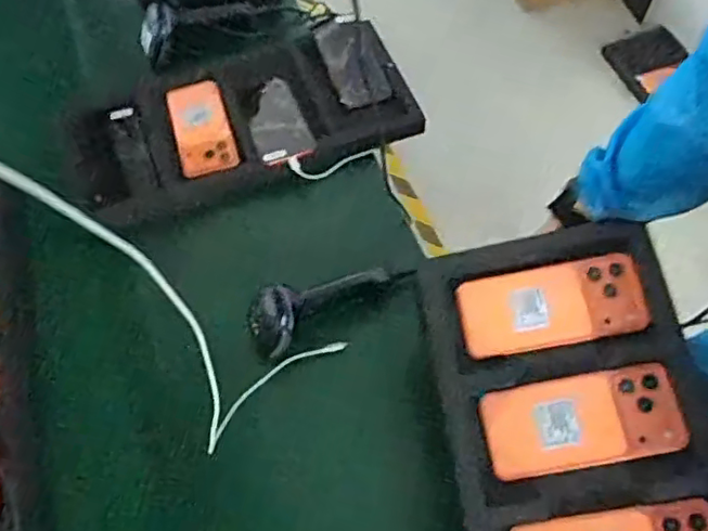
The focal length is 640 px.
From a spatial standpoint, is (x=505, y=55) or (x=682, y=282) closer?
(x=682, y=282)

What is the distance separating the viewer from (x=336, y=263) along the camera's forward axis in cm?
86.1

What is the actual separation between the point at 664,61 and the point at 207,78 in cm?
132.6

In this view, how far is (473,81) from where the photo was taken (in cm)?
253.0

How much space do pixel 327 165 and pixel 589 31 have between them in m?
1.79

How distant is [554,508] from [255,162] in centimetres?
58.3

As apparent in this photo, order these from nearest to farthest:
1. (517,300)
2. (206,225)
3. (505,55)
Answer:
(517,300) < (206,225) < (505,55)

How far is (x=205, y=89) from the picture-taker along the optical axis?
951 mm

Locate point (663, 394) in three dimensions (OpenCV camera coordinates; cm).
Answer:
(26.4, 11.1, 54.0)

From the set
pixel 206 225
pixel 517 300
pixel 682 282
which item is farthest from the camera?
pixel 682 282

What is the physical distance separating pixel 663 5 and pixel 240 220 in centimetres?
168.4

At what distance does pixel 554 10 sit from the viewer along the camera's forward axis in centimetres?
209.2

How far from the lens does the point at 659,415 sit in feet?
1.75

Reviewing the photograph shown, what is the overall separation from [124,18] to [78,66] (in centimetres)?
11.2

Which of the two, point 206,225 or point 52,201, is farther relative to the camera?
point 206,225

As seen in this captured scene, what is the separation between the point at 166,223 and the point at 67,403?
0.26m

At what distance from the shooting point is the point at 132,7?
0.99 metres

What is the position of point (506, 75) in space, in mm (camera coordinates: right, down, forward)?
(588, -732, 2461)

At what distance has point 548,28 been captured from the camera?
90.11 inches

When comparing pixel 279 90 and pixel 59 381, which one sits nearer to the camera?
pixel 59 381

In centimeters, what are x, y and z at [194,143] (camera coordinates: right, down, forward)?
(-22.2, -17.0, 91.0)

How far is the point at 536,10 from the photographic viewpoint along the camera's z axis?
6.717ft

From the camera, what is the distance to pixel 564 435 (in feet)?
1.79
